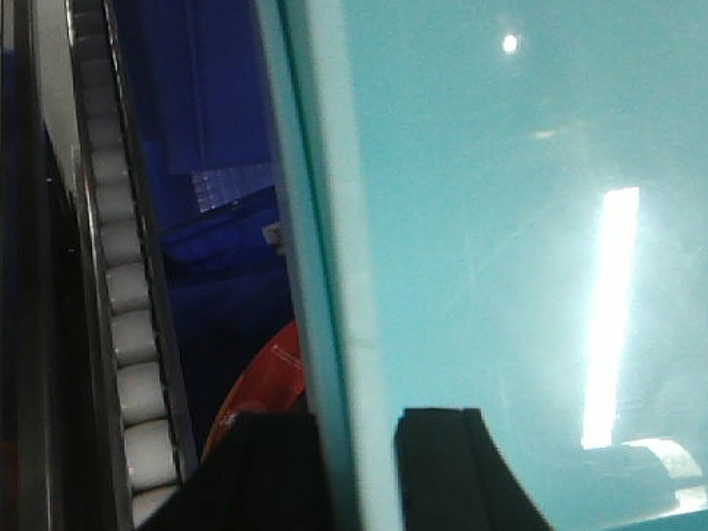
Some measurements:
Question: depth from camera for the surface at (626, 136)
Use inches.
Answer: around 8.0 inches

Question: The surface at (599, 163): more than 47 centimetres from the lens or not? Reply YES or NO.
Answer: NO

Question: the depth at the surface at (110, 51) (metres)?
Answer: around 0.537 metres

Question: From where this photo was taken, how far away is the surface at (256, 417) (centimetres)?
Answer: around 11.2 centimetres

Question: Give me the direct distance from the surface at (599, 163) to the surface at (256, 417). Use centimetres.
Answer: around 13.2 centimetres

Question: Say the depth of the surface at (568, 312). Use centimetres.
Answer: around 19.8 centimetres

